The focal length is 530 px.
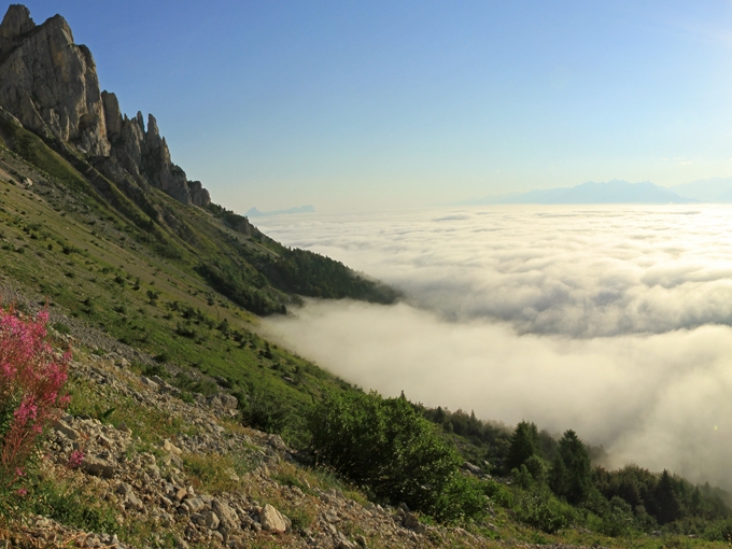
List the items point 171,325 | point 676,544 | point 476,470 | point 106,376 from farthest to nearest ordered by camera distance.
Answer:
1. point 476,470
2. point 171,325
3. point 676,544
4. point 106,376

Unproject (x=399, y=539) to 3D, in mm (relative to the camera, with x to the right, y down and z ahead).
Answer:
(800, 6569, 13094)

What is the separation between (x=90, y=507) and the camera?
25.4ft

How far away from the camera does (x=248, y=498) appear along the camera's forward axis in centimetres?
1136

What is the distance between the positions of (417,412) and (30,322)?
56.0 feet

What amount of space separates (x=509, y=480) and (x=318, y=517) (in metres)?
76.6

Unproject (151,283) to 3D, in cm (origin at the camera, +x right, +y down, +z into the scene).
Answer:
(-3184, 142, 7676)

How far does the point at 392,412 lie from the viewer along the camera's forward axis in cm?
2107

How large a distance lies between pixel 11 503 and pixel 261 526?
573 centimetres

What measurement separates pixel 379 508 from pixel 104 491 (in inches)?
334

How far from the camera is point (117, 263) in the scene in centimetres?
7814

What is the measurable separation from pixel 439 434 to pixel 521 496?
42633 millimetres

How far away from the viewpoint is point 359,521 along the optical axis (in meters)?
13.0

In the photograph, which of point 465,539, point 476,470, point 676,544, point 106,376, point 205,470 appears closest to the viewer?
point 205,470

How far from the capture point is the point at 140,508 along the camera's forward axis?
8803mm

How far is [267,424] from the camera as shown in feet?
72.8

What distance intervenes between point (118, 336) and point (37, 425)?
38132 mm

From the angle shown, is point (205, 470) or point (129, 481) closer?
point (129, 481)

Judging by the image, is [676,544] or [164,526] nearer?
[164,526]

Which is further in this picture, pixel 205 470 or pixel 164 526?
pixel 205 470

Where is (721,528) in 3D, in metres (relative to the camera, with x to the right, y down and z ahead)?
(35.87, 25.76, 55.35)

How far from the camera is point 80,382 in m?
15.3

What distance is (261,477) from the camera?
13.4 metres
